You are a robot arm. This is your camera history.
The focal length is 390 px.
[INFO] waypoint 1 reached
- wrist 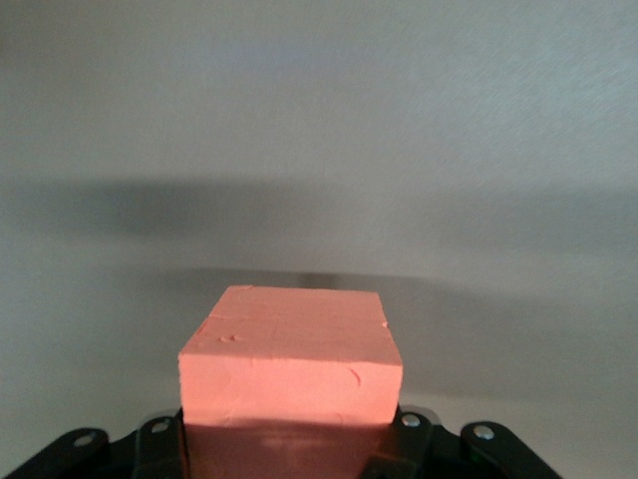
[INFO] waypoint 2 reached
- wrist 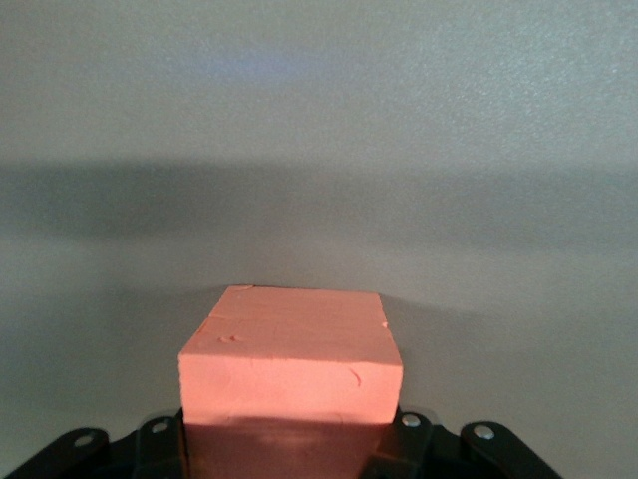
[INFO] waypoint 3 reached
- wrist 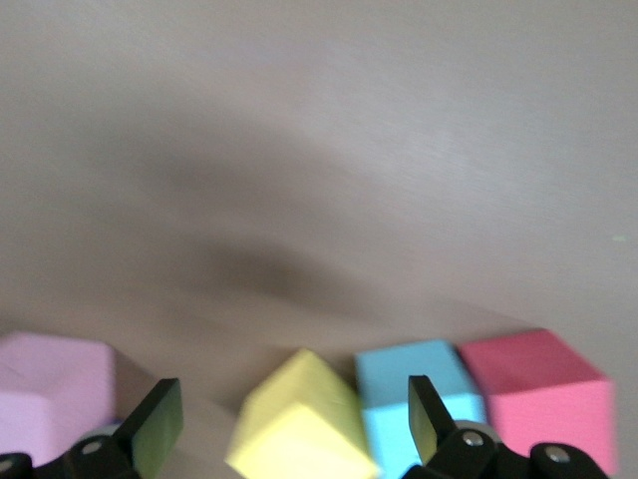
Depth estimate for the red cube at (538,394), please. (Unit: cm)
20.1 cm.
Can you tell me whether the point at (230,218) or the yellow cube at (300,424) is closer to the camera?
The yellow cube at (300,424).
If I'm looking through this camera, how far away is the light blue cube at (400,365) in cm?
23.8 cm.
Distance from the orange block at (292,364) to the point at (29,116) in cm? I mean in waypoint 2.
13.8 cm.
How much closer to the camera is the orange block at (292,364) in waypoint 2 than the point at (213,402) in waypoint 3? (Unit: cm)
16.4 cm.
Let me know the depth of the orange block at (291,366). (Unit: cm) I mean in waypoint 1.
10.4 cm.
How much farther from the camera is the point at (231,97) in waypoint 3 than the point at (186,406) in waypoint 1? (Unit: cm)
11.4 cm.
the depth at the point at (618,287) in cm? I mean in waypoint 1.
19.7 cm.
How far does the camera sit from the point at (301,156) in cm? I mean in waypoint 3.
23.1 cm.
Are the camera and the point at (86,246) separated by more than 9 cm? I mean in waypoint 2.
Yep.
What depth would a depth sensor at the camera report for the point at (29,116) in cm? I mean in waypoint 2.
14.7 cm.
